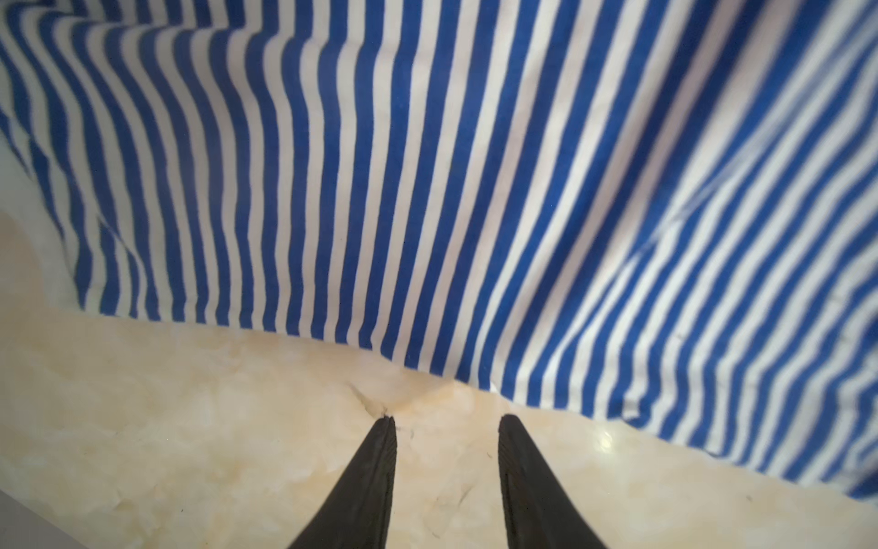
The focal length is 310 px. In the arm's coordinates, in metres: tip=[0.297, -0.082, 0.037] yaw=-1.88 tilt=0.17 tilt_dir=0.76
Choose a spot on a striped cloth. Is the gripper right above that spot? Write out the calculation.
Striped cloth: pixel (556, 199)
Going straight down, the gripper lands at: (451, 375)
Offset right in the picture ~ 0.031 m
Offset up in the picture ~ 0.065 m
Picture right, in the arm's axes = (cos(yaw), sin(yaw)) = (cos(-1.88), sin(-1.88)) = (-0.304, -0.953)
Picture up, in the arm's axes = (-sin(yaw), cos(yaw)) = (0.953, -0.304)
Move = offset right * picture right + offset up * picture up = 0.031 * (-0.304, -0.953) + 0.065 * (0.953, -0.304) = (0.053, -0.049) m
New position = tip + move = (0.297, -0.082) + (0.053, -0.049) = (0.350, -0.131) m
Distance to move = sqrt(0.053**2 + (-0.049)**2) = 0.072 m
Lined up (within 0.02 m)? 0.072 >= 0.02, so no
